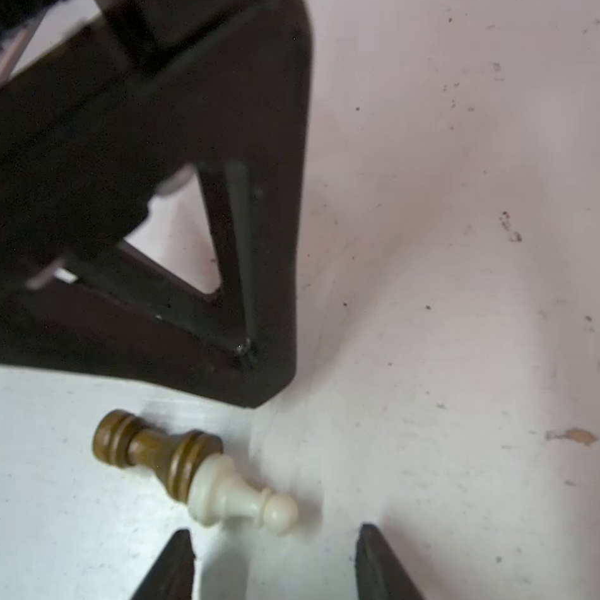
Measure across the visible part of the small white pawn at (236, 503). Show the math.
Physical size ≈ 2.4 cm
Edge pixels: (194, 477), (284, 534)
Apparent size = √((284 - 194)² + (534 - 477)²) = 107 px
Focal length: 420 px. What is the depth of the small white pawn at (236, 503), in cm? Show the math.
Depth = focal length × physical size / apparent size = 420 × 2.4 / 107 = 9.4 cm
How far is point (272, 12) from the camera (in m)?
0.05
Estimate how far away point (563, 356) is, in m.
0.11
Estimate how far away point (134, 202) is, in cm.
6.1
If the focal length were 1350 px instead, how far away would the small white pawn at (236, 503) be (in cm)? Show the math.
Depth = focal length × physical size / apparent size = 1350 × 2.4 / 107 = 30.3 cm
